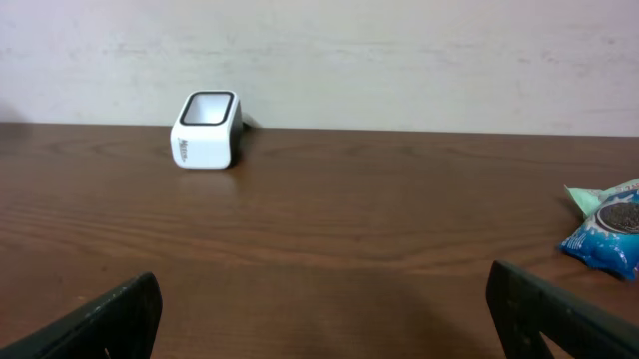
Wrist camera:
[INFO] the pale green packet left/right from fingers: right by 0.316 m
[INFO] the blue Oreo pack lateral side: right
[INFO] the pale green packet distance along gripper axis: 0.260 m
